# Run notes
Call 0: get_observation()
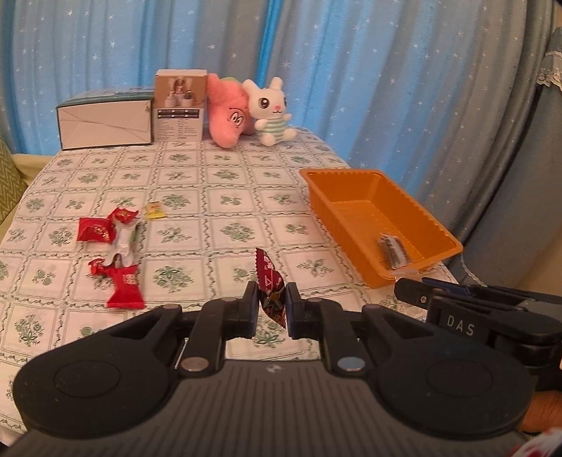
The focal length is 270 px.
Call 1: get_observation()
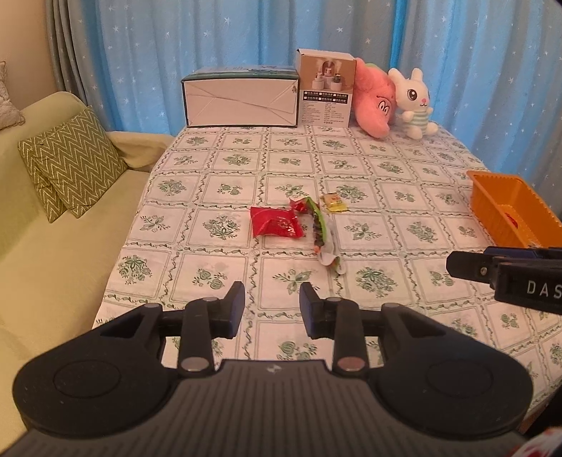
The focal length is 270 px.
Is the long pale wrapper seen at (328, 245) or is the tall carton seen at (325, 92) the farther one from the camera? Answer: the tall carton
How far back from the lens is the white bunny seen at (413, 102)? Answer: about 557 mm
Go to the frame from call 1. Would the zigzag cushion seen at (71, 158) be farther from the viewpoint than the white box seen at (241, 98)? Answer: yes
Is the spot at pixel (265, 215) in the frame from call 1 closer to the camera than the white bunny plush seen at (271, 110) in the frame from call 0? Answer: yes
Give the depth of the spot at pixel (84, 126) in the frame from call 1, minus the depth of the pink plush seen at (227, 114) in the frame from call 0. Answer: 206 mm
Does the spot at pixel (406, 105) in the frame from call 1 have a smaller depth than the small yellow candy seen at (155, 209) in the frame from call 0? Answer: no
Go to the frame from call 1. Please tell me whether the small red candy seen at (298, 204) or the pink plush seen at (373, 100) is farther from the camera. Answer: the pink plush
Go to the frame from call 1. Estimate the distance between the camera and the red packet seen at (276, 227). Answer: about 345 mm
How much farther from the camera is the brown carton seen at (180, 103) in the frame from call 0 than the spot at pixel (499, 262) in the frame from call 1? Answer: 466 mm
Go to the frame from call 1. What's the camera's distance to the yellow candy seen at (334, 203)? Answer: about 400 mm
